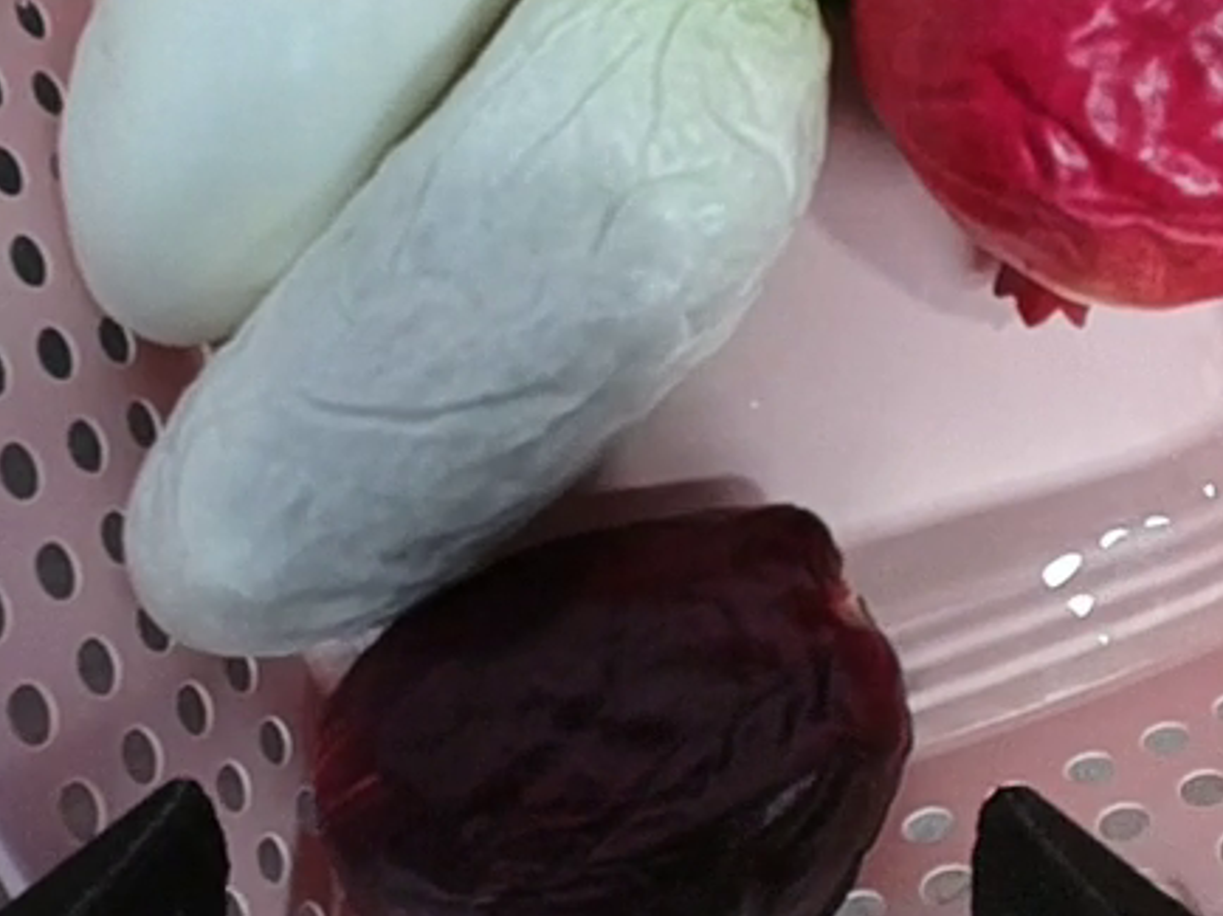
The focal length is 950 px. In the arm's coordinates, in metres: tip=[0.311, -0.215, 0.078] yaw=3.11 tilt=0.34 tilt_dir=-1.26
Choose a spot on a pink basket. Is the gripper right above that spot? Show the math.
Pink basket: at (1156, 548)
Spot straight below the gripper: (599, 836)
Offset right in the picture ≈ 0.094 m
Offset up in the picture ≈ 0.014 m
Picture right, in the arm's axes = (cos(yaw), sin(yaw)) = (cos(3.11), sin(3.11)) = (-1.000, 0.032)
Picture up, in the arm's axes = (-sin(yaw), cos(yaw)) = (-0.032, -1.000)
Move = offset right * picture right + offset up * picture up = 0.094 * (-1.000, 0.032) + 0.014 * (-0.032, -1.000) = (-0.094, -0.011) m
New position = tip + move = (0.311, -0.215) + (-0.094, -0.011) = (0.217, -0.226) m
Length of the move = sqrt((-0.094)^2 + (-0.011)^2) = 0.095 m
Lined up (within 0.02 m)? 0.095 >= 0.02, so no
